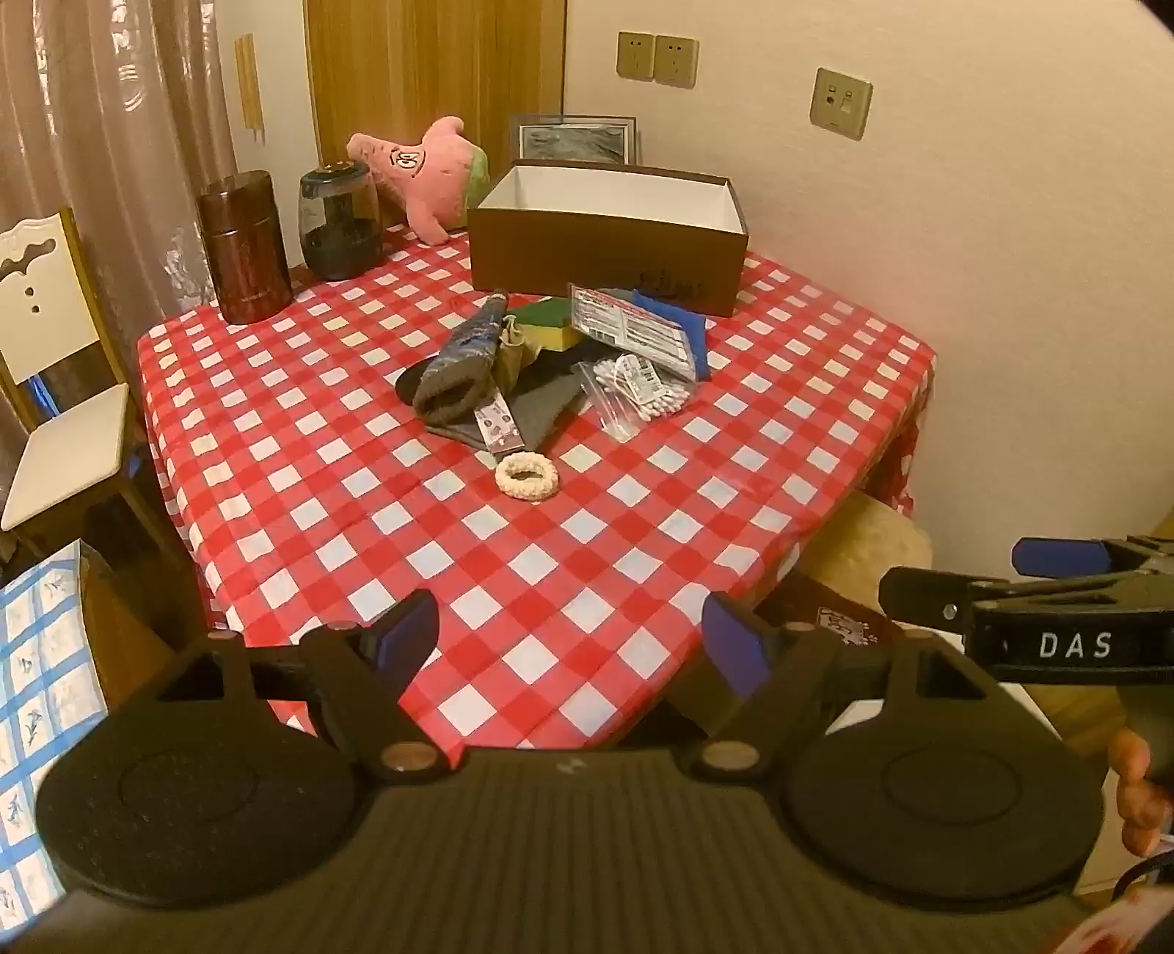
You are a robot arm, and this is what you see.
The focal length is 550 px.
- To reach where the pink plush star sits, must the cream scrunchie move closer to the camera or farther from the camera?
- farther
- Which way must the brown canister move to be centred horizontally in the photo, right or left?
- right
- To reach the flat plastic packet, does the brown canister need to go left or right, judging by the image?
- right
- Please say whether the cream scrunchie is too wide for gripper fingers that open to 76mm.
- no
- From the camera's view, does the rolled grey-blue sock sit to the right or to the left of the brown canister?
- right
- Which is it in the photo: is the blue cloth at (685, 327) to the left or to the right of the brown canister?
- right
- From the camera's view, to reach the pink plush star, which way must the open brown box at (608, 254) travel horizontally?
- left
